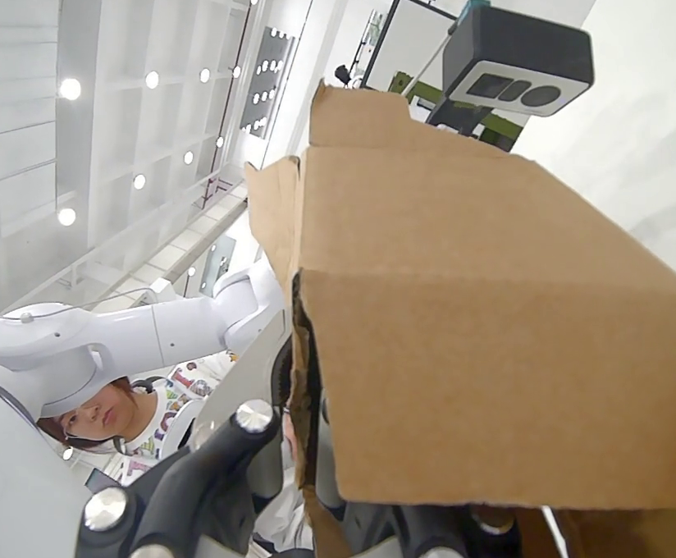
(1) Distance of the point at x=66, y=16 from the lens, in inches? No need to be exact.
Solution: Approximately 158 inches.
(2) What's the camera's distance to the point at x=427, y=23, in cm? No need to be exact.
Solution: Close to 133 centimetres.
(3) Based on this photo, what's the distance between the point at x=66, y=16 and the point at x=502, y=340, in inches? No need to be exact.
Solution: Roughly 224 inches.
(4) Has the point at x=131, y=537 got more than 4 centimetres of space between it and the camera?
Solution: Yep.
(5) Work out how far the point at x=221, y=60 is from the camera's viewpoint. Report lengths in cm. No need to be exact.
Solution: The point at x=221, y=60 sits about 614 centimetres away.
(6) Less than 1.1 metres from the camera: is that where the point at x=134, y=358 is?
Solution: Yep.
